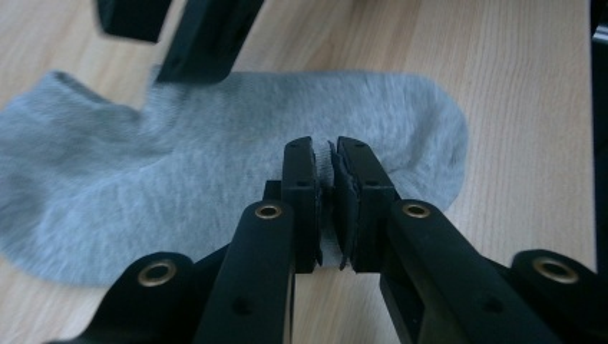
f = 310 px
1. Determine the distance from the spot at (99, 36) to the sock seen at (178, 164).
roughly 10.4cm
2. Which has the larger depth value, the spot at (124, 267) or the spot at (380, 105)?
the spot at (380, 105)
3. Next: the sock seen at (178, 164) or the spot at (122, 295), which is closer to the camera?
the spot at (122, 295)
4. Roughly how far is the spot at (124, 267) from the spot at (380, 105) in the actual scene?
roughly 11.2cm
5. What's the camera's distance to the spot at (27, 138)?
roughly 11.0cm
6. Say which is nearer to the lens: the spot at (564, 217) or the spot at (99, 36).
the spot at (564, 217)
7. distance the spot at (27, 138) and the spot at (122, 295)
roughly 9.5cm
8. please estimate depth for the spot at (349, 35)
roughly 15.8cm
